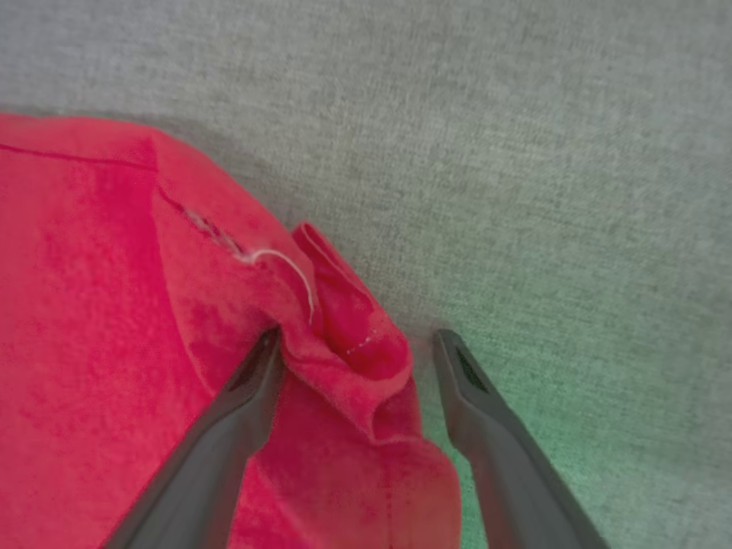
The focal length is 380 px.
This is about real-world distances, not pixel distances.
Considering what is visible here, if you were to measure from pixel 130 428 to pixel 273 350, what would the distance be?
53mm

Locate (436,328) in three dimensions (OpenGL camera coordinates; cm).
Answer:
(1.8, -1.4, -9.7)

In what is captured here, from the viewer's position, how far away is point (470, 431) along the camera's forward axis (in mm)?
77

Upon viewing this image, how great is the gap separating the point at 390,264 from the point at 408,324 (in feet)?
0.053

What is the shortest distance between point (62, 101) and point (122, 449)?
9.8 centimetres

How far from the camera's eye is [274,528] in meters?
0.100

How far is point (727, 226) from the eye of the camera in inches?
3.73

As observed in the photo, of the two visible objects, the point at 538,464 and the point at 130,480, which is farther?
the point at 130,480

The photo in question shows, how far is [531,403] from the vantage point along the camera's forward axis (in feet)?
0.320

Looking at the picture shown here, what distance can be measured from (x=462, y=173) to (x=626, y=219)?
0.043 meters

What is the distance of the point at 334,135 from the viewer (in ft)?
0.314

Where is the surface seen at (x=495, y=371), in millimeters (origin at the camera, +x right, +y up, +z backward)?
(33, -25, -97)

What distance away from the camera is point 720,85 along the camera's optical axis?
0.307 feet

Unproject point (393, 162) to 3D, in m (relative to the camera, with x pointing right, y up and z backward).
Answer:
(0.007, 0.028, -0.096)

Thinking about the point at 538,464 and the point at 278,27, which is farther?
the point at 278,27

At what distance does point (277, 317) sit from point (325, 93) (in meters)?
0.058

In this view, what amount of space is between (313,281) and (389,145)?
39mm

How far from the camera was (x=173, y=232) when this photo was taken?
9.2 centimetres

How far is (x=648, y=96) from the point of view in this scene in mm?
94

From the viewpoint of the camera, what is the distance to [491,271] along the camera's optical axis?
9.6 cm

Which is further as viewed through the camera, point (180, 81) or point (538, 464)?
point (180, 81)
